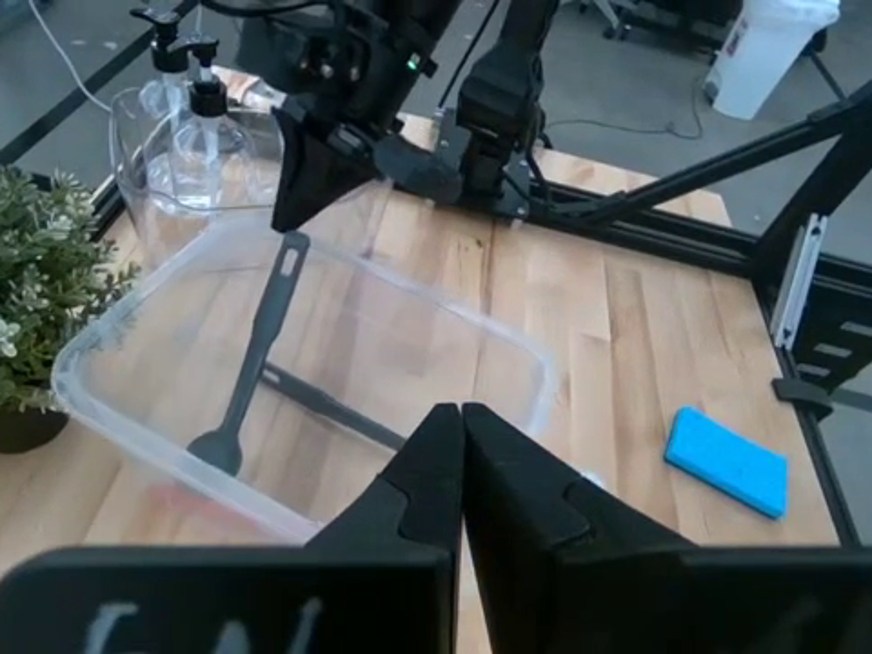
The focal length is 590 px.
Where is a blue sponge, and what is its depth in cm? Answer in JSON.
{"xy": [709, 453], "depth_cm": 52.2}
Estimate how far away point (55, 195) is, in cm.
35.6
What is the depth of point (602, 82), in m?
3.131
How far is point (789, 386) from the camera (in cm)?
60.9
